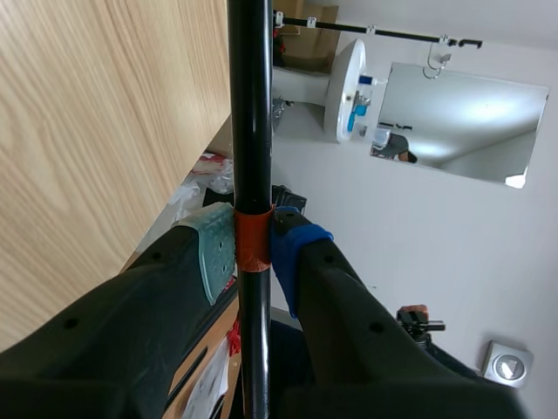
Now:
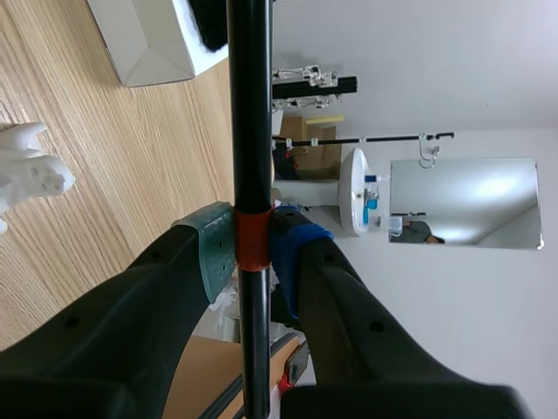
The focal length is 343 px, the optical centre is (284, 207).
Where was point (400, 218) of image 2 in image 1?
[388, 131]
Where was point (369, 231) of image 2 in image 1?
[351, 140]
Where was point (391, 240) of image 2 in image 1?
[372, 153]
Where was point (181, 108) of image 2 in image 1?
out of view
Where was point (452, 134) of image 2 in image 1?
[479, 43]
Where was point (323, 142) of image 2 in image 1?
[321, 25]
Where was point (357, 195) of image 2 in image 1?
[347, 98]
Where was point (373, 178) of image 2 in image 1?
[368, 80]
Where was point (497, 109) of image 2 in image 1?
[533, 19]
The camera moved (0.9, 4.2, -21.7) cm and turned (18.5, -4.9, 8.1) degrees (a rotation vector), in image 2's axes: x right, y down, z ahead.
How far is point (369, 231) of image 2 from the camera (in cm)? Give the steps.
Match in image 1: (351, 140)
Lens distortion: small
Without the rotation = (351, 140) rotated by (-18.5, 4.9, -8.1) degrees = (379, 240)
Disparity in x = 379 - 369 = 10 px
Pixels from centre = 379 - 284 = 95 px
Depth = (focal length * move right - pixels from centre * move ahead) / disparity = (343 * 0.9 - 95 * (-21.7)) / 10 = (308.7 - (-2061.5)) / 10 = 2370.2 / 10 = 237.0 cm
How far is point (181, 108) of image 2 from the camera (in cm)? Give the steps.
Match in image 1: out of view, so can't triangulate
Estimated depth ≈ 40.2 cm
